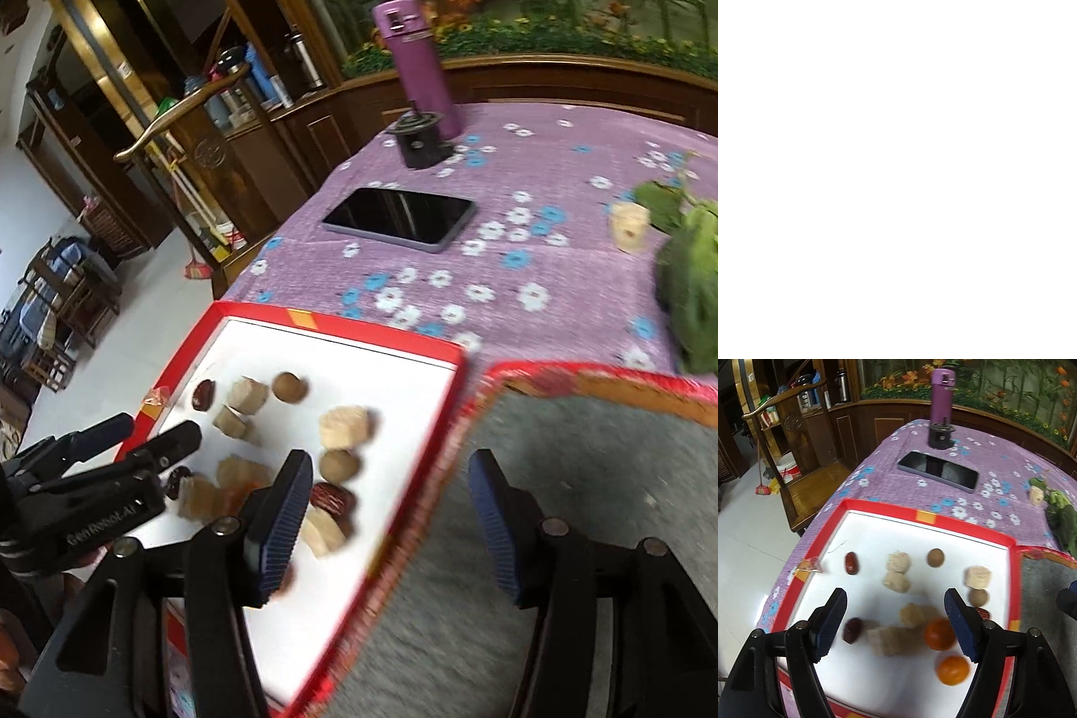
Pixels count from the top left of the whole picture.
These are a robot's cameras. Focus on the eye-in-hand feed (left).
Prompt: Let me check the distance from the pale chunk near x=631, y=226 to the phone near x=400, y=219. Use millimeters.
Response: 214 millimeters

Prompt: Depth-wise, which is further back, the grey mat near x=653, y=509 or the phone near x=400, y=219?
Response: the phone

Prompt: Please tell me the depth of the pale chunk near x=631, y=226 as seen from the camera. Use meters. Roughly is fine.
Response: 0.20 meters

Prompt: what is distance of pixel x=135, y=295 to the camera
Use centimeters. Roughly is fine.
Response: 263 centimeters

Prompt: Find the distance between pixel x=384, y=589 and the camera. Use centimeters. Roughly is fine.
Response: 16 centimeters

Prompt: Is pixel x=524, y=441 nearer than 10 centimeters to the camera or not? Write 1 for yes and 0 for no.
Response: 0

